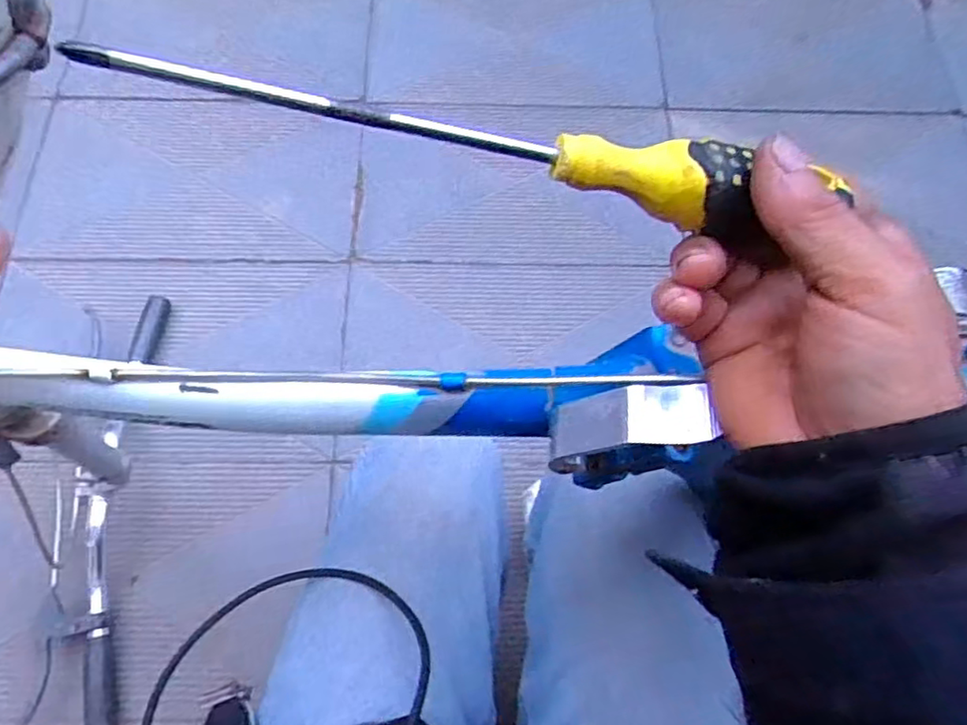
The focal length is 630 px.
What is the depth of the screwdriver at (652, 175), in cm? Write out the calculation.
Edge pixels: (54, 46), (783, 260)
Actual size parallel to the image plane ≈ 25.0 cm
Apparent size = √((783 − 54)² + (260 − 46)²) = 760 px
Distance from the camera = focal length × actual size / apparent size = 630 × 25.0 / 760 = 20.7 cm
